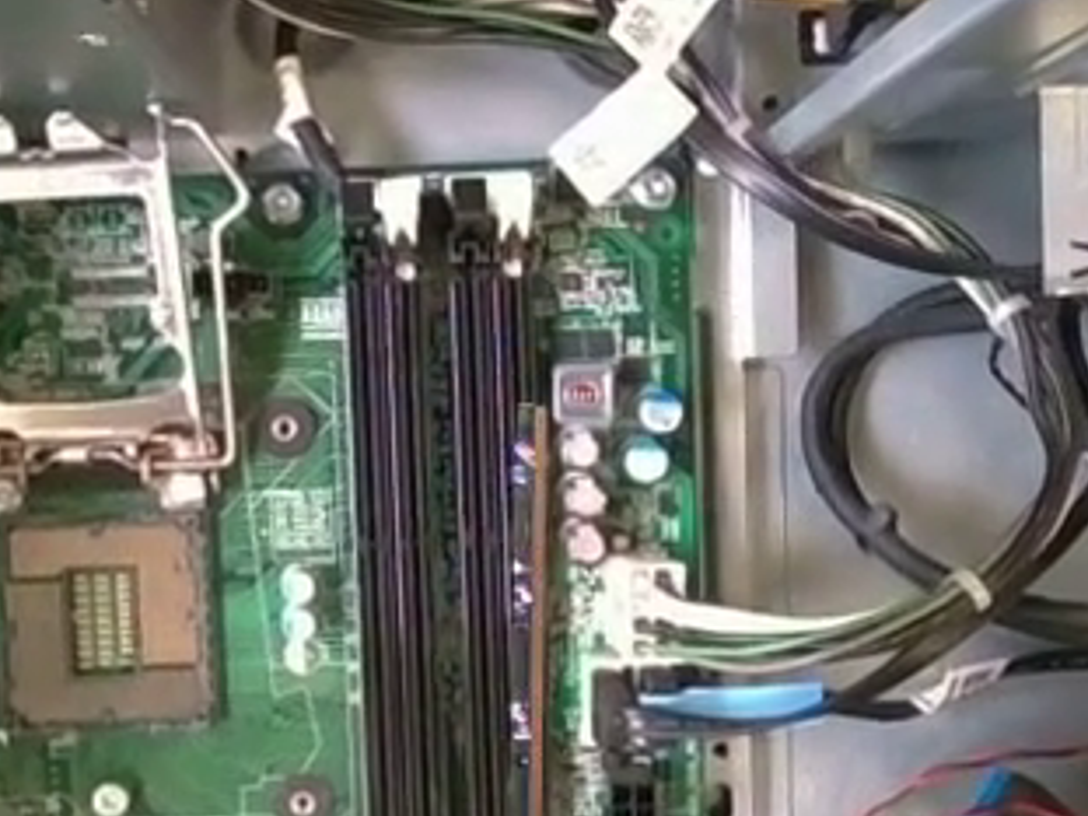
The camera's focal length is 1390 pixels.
In this image, is the CPU socket narrower than 9 cm? Answer yes or no. -> Yes.
How far off is the motherboard from whoever took this picture? Round it. -> About 28 cm.
what depth is the CPU socket at
Round it. -> About 27 cm.
distance the CPU socket @ (110, 618) and the motherboard @ (155, 807)
Round it. -> About 4 cm.
